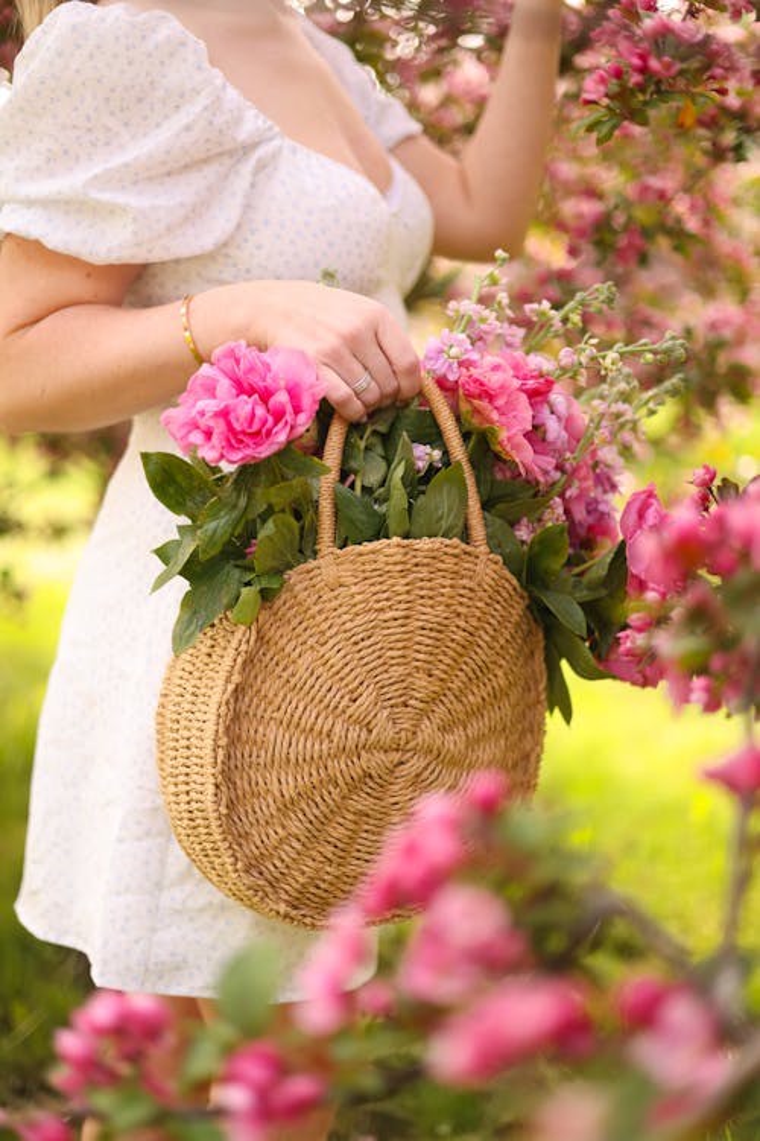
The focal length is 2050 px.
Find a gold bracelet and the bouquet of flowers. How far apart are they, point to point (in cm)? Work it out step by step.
Gold bracelet: at (187, 329), depth ≈ 170.5 cm
Bouquet of flowers: at (408, 473), depth ≈ 162.3 cm
Offset in the image plane ≈ 22.1 cm
Depth offset = 170.5 − 162.3 = 8.2 cm
Straight-line distance = √(offset in the image plane² + depth offset²) = √(22.1² + 8.2²) = 23.6 cm
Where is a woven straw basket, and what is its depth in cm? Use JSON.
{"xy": [348, 706], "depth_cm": 159.6}
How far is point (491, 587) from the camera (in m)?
1.635
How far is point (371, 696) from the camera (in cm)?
160.1
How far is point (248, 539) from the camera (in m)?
1.615
